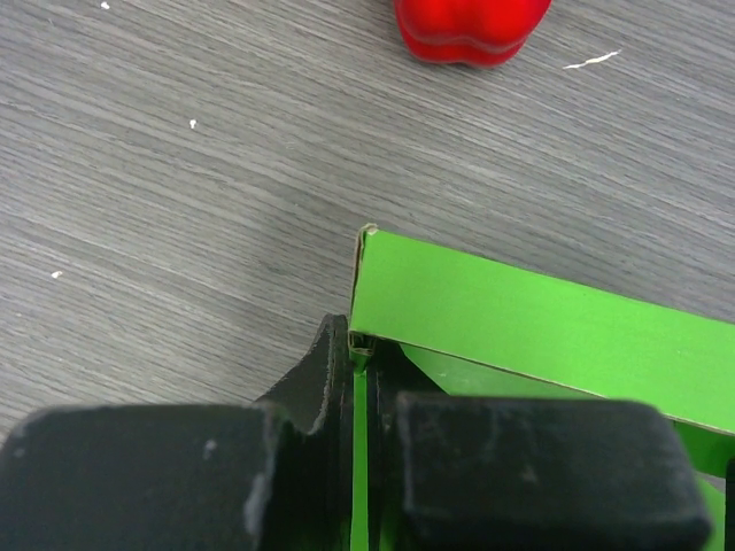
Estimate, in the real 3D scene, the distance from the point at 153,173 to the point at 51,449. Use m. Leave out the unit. 0.151
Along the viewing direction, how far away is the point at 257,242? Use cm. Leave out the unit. 16.4
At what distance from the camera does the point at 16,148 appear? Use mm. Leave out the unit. 160
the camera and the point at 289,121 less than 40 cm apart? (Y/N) Y.
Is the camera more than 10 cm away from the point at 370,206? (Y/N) Y.
